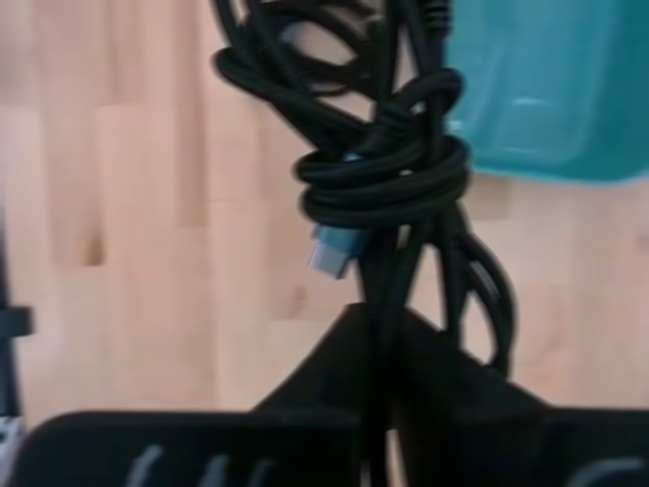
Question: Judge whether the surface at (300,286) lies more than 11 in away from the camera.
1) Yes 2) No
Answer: 1

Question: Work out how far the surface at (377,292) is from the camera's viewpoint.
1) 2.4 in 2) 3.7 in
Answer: 2

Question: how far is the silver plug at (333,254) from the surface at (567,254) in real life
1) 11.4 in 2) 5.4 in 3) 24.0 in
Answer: 1

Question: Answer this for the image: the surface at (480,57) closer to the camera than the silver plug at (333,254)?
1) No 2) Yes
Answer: 1

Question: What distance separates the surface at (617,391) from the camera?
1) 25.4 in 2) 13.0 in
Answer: 2

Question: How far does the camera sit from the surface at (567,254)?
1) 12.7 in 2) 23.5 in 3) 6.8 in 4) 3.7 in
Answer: 1

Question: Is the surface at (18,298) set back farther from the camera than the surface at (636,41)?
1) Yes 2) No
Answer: 1

